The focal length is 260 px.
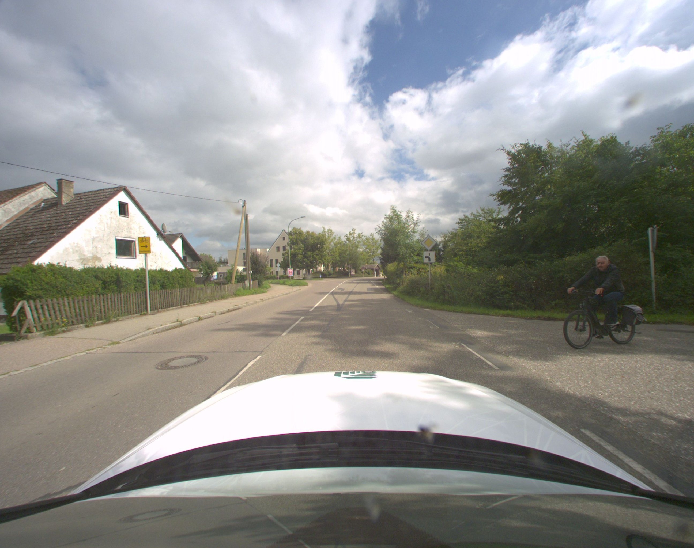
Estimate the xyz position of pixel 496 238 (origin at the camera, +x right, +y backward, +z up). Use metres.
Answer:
(8.49, -15.27, 1.96)

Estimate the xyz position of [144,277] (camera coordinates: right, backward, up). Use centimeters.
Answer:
(-900, -1124, -22)

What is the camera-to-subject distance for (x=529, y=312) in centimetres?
899

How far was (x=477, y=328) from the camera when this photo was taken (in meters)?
7.03

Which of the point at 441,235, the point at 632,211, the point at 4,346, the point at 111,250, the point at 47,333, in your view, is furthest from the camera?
the point at 441,235

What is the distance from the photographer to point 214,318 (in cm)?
931

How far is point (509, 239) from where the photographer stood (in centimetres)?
1380

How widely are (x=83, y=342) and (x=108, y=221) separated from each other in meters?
13.1

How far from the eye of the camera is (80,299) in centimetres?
750

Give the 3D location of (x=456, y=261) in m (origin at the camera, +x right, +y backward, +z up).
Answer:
(8.46, -21.00, 0.88)

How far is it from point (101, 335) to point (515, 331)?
1029cm

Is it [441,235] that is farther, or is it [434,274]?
[441,235]

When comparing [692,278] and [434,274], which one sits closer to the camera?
[692,278]

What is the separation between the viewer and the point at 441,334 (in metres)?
6.20

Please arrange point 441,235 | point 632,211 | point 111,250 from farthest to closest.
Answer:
1. point 441,235
2. point 111,250
3. point 632,211

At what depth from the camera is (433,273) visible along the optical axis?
58.4 feet

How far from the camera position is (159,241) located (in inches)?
705

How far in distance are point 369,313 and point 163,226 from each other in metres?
16.3

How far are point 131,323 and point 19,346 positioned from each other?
2.32 meters

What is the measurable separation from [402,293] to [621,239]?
33.2ft

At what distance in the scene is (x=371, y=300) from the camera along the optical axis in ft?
49.1

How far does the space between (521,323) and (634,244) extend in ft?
20.5

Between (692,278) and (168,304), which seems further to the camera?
(168,304)
